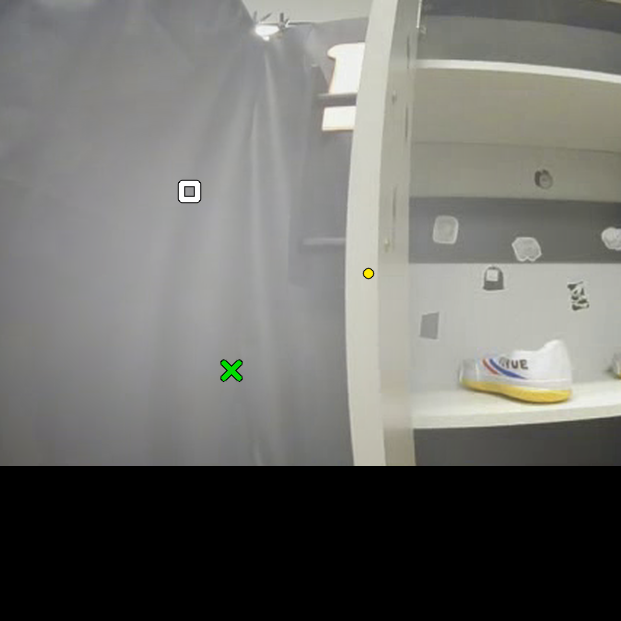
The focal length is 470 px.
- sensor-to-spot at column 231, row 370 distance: 94.1 cm.
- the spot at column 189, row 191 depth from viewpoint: 87.6 cm.
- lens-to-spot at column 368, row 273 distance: 20.1 cm.
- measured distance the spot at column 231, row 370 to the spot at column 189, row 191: 41.3 cm.
